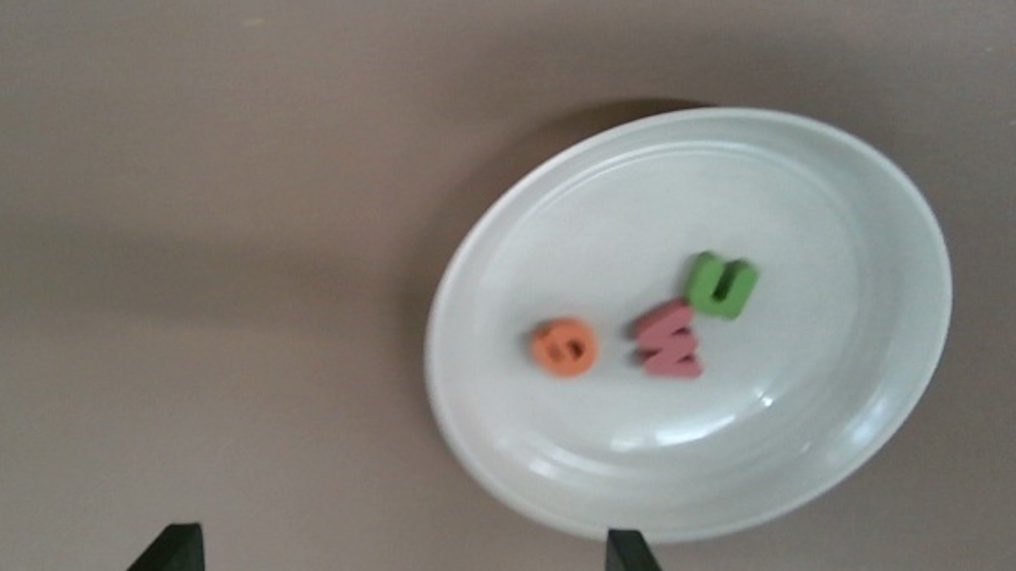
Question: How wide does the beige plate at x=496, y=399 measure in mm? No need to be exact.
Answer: 198mm

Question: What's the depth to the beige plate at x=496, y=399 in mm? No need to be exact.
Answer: 293mm

